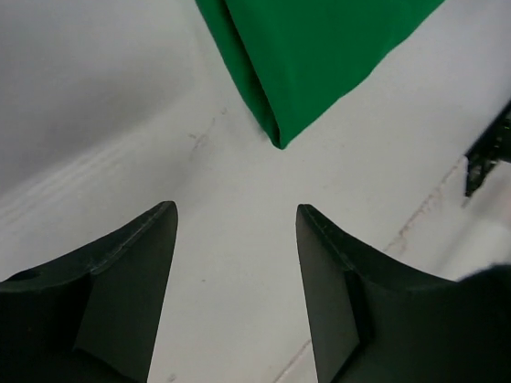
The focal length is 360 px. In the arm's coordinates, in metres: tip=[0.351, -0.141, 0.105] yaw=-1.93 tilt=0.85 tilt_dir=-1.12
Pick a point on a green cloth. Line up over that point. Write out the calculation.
Green cloth: at (303, 17)
Going straight down, the gripper lands at: (158, 166)
Gap right in the image ≈ 0.086 m
Gap up in the image ≈ 0.084 m
Image right, in the arm's axes = (cos(yaw), sin(yaw)) = (cos(-1.93), sin(-1.93)) = (-0.352, -0.936)
Image up, in the arm's axes = (-sin(yaw), cos(yaw)) = (0.936, -0.352)
Move = gap right * image right + gap up * image up = 0.086 * (-0.352, -0.936) + 0.084 * (0.936, -0.352) = (0.048, -0.110) m
Target = tip + move = (0.351, -0.141) + (0.048, -0.110) = (0.399, -0.251) m
Distance to move = sqrt(0.048^2 + (-0.110)^2) = 0.120 m
Already lined up (within 0.02 m)? 0.120 >= 0.02, so no
